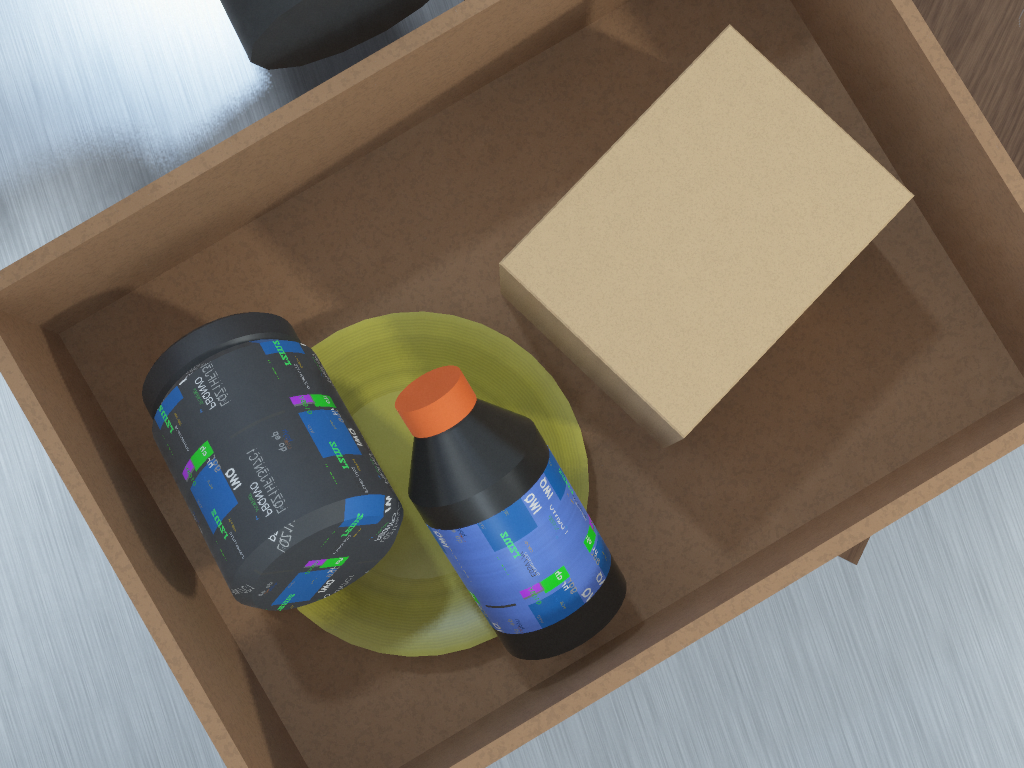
| the jar at (269,461) or the surface at (10,20) farther away | surface at (10,20) |
| the surface at (250,271) or the bottle at (507,518) farther away | surface at (250,271) |
| direct distance the box at (699,237)–the jar at (269,461) (m) | 0.193 |
| the box at (699,237) depth (from camera) (m) | 0.706 |
| depth at the surface at (203,574) (m) | 0.791 |
| real distance the surface at (203,574) to the bottle at (507,518) (m) | 0.171 |
| true distance the surface at (279,716) to the surface at (74,221) (m) | 0.244 |
| the surface at (594,345) distance from the surface at (250,271) (m) | 0.185 |
